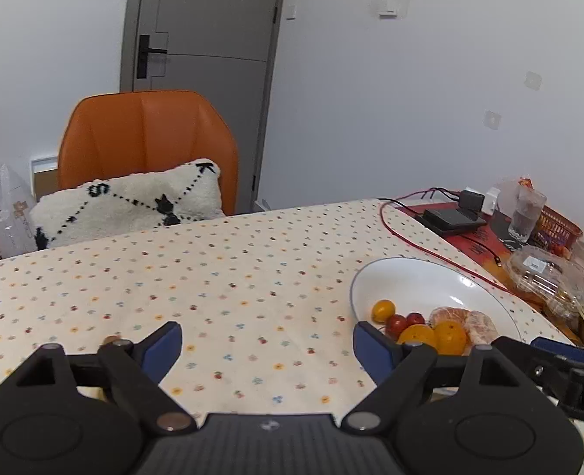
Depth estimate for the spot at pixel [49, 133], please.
1251 mm
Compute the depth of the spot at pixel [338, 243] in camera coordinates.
483 mm
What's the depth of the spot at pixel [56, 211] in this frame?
533 mm
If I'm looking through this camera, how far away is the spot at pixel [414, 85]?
1068 mm
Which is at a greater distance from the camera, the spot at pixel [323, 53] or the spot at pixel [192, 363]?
the spot at pixel [323, 53]
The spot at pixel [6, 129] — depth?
1078 mm
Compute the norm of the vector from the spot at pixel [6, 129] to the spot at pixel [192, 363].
1710 mm
